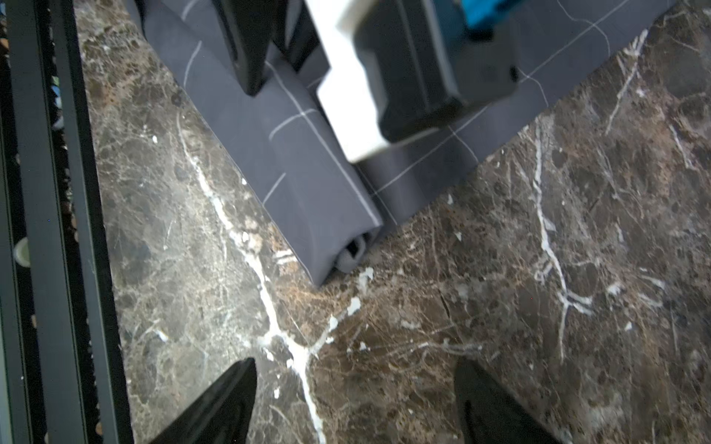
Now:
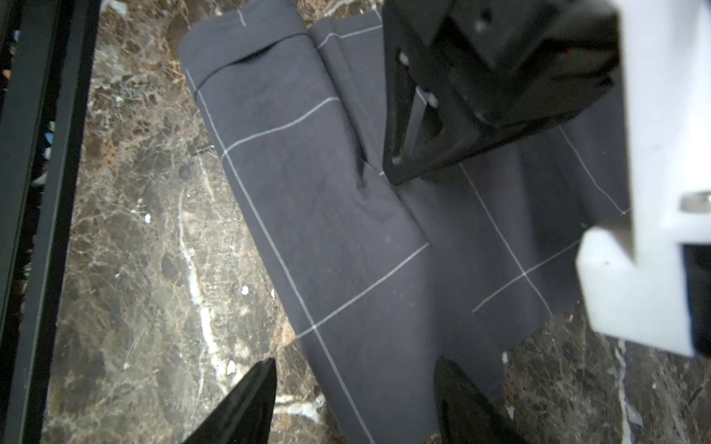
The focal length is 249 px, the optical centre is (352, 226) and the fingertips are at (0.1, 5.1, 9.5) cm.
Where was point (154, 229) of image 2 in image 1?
[162, 146]
